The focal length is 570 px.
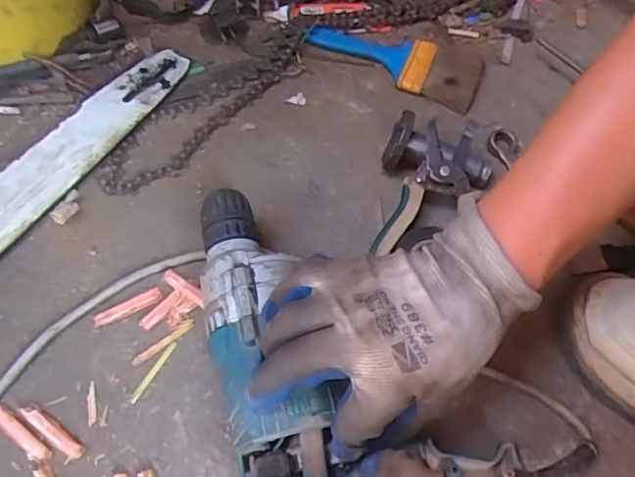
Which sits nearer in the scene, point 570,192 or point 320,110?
point 570,192

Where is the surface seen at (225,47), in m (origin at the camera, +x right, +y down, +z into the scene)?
(-0.097, -0.202, 0.606)

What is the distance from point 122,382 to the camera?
15.92 inches

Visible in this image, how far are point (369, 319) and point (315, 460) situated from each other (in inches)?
3.82

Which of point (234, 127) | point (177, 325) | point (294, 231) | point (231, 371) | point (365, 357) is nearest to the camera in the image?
point (365, 357)

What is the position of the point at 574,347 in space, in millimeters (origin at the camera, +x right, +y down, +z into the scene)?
(188, 80, 419)

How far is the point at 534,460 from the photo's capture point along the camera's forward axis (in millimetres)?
396

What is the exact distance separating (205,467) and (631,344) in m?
0.299

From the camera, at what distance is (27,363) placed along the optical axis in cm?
40.2

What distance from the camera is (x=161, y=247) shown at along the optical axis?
46.6 cm

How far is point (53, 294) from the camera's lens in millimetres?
435

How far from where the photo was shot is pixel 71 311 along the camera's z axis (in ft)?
1.397

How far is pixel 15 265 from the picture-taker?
446 millimetres

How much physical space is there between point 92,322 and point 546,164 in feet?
1.078

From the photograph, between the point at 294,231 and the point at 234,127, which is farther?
the point at 234,127

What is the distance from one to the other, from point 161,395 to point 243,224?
132 millimetres

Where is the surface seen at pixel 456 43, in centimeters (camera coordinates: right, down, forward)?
(15.2, -21.3, 62.8)

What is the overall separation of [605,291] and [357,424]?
8.87 inches

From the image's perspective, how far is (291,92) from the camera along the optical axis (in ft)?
1.885

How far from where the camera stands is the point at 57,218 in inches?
18.30

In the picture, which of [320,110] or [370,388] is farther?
[320,110]

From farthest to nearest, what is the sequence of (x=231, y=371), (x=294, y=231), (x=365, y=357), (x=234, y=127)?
(x=234, y=127)
(x=294, y=231)
(x=231, y=371)
(x=365, y=357)
